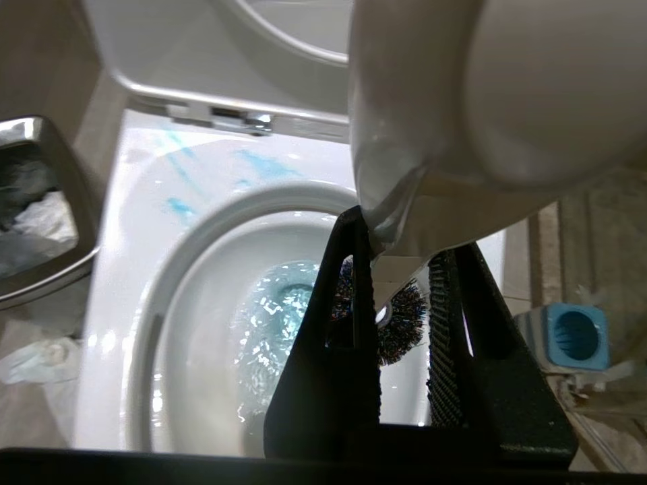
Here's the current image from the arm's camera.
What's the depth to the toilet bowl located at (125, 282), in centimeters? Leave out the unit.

40.6

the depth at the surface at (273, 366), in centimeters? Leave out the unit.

56.3

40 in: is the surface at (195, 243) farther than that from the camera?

no

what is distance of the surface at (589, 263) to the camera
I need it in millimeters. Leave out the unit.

883

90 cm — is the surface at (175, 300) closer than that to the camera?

yes

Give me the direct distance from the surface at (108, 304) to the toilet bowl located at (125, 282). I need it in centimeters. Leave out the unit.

2.3

